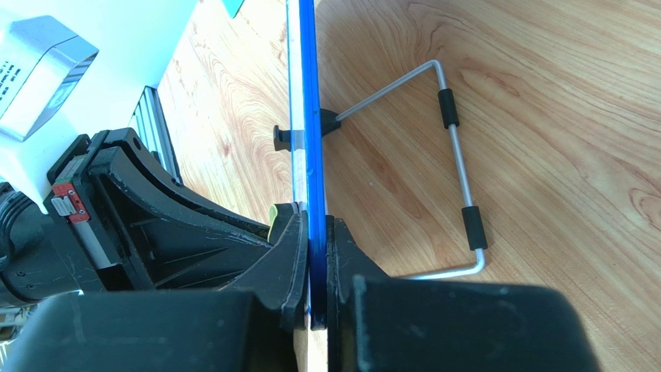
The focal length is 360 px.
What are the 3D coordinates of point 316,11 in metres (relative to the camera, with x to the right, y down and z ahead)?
(-0.015, -0.188, 0.382)

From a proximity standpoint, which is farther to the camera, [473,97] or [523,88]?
[473,97]

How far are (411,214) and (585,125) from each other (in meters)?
0.116

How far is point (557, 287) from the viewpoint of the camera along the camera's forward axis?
0.192 m

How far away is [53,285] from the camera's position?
0.574 feet

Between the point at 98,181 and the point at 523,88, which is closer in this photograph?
the point at 98,181

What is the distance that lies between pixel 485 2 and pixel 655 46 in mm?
103

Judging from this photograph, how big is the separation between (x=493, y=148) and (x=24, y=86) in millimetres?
239

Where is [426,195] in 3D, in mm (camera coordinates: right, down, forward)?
(67, 6, 255)

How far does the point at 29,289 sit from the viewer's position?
0.566ft

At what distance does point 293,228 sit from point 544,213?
151 millimetres

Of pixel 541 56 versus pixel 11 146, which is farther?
pixel 541 56

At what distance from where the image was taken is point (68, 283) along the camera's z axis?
0.177 metres

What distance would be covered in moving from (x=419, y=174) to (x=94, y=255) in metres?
0.206

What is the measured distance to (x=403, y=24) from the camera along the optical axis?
294mm

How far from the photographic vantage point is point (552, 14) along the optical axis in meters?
0.216

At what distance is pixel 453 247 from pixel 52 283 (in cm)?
22.9

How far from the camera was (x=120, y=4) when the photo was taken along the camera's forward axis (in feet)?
2.011

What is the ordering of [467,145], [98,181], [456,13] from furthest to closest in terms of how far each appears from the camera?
[456,13]
[467,145]
[98,181]

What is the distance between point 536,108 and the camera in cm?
21.4

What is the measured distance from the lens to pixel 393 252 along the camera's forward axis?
0.265 m

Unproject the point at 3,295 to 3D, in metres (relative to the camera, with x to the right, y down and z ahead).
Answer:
(-0.162, 0.055, 0.170)

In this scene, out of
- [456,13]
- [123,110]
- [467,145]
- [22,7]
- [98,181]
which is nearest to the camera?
[98,181]
